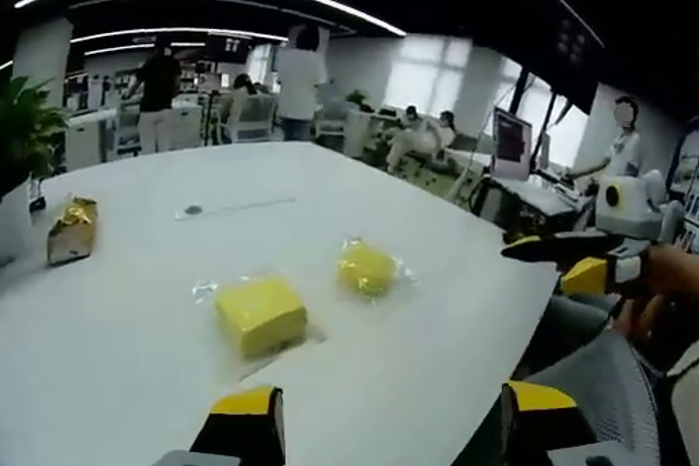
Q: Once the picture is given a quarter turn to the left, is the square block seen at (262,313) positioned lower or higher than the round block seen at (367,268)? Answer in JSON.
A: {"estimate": "lower"}
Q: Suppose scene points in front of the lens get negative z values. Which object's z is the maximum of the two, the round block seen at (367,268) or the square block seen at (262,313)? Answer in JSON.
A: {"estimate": "the square block"}
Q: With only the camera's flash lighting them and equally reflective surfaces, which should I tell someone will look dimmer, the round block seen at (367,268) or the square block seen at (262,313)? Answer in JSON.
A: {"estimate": "the round block"}
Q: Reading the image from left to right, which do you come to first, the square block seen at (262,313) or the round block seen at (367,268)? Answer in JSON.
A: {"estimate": "the square block"}
